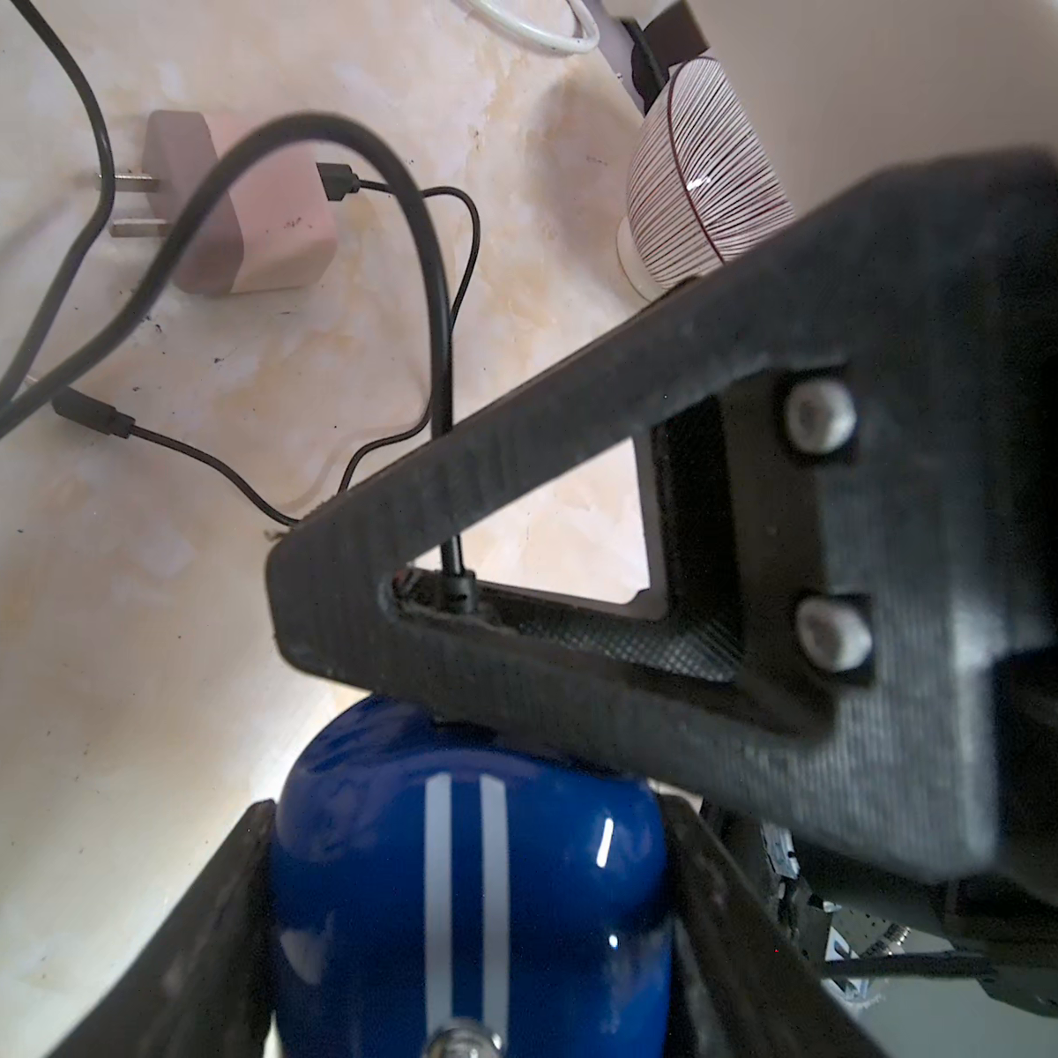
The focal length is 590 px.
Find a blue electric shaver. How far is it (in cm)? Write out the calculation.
Pixel: (464, 878)
Edge pixels: (269, 878), (671, 878)
Apparent size = 671 − 269 = 402 px
True size ≈ 5.0 cm
Distance = focal length × true size / apparent size = 590 × 5.0 / 402 = 7.3 cm
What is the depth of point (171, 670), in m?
0.16
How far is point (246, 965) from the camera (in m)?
0.07
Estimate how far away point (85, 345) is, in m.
0.16
